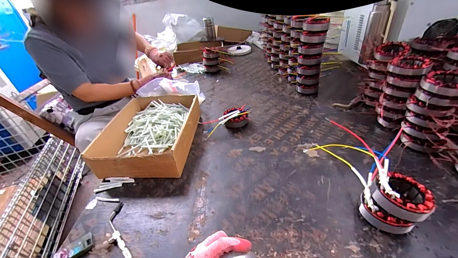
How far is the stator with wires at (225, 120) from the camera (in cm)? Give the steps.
Edges: (199, 123), (245, 105)
Real size ≈ 17.2 cm
Size in pixels = √((245 - 199)² + (123 - 105)²) = 49 px
Focal length ≈ 200 px
Distance from the camera = focal length × real size / size in pixels = 200 × 17.2 / 49 = 70.2 cm
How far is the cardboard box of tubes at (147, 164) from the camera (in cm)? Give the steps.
Edges: (82, 152), (190, 151)
Real size ≈ 34.5 cm
Size in pixels = √((190 - 82)² + (152 - 151)²) = 108 px
Distance from the camera = focal length × real size / size in pixels = 200 × 34.5 / 108 = 63.9 cm
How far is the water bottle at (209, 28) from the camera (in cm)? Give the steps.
Edges: (207, 17), (211, 40)
Real size ≈ 16.2 cm
Size in pixels = √((211 - 207)² + (40 - 17)²) = 23 px
Distance from the camera = focal length × real size / size in pixels = 200 × 16.2 / 23 = 140.9 cm
